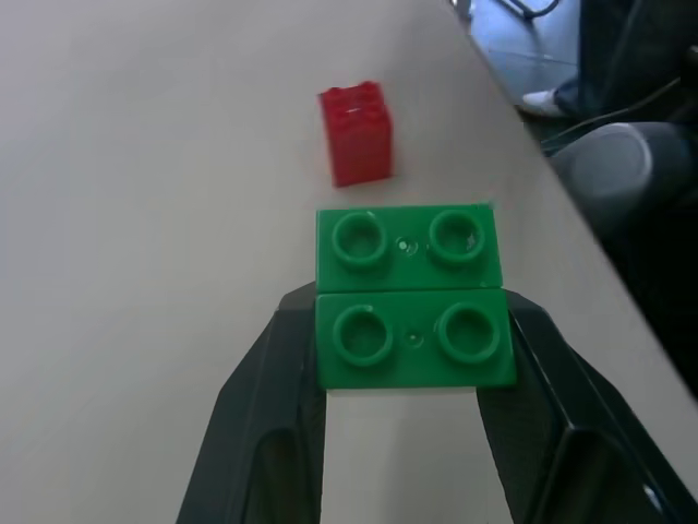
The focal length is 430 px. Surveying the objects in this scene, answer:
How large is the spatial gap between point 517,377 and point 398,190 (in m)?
0.141

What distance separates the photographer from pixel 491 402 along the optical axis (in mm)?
84

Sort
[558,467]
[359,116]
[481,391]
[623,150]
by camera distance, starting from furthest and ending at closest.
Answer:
[623,150], [359,116], [481,391], [558,467]

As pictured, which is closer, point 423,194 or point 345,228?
point 345,228

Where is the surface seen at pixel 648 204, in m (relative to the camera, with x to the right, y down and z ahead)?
(0.244, -0.048, 0.346)

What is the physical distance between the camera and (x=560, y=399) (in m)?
0.062

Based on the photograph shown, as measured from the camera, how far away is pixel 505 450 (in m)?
0.078

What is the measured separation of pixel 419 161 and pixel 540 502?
16.9cm

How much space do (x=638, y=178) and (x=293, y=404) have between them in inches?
14.69

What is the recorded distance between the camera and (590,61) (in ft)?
3.065

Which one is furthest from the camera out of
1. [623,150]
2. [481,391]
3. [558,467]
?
[623,150]

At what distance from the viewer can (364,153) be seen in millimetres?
192

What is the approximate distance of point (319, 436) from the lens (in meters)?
0.072

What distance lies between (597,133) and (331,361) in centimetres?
38.5

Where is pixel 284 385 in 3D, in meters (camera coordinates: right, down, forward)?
(-0.009, 0.018, 0.063)

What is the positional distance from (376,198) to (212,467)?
6.27 inches

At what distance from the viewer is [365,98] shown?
0.189m

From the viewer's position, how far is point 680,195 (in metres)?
0.347

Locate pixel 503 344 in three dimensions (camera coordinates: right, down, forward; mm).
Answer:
(26, 14, 72)

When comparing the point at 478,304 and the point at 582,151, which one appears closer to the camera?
the point at 478,304

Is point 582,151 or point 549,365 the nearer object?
point 549,365

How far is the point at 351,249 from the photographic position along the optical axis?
0.080m
